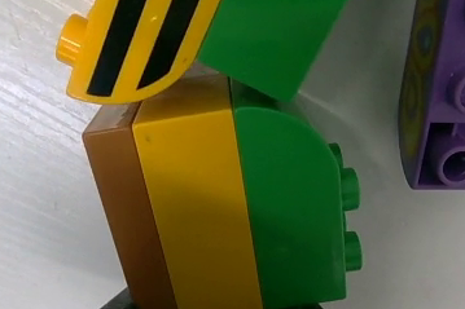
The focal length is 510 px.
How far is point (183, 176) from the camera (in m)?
0.100
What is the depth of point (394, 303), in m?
0.155
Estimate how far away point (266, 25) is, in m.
0.086
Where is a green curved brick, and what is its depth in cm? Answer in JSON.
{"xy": [299, 188], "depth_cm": 10.2}
